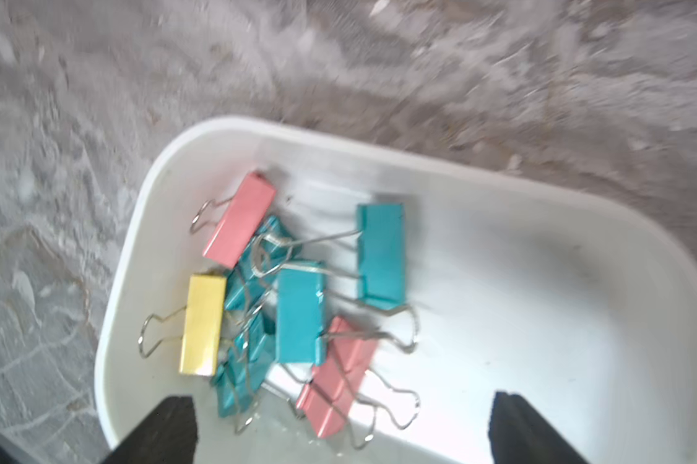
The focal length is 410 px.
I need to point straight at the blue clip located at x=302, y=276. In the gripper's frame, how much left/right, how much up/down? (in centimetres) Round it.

3cm to the left, then 6cm down

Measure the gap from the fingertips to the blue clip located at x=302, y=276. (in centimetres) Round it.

13cm

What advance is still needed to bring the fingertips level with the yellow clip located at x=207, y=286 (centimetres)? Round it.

12cm

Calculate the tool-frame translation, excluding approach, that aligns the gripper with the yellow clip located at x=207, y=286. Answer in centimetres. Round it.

8cm to the left, then 7cm down

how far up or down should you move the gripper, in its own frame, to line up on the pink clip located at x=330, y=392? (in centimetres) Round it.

10cm down

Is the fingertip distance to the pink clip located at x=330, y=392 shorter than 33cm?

yes

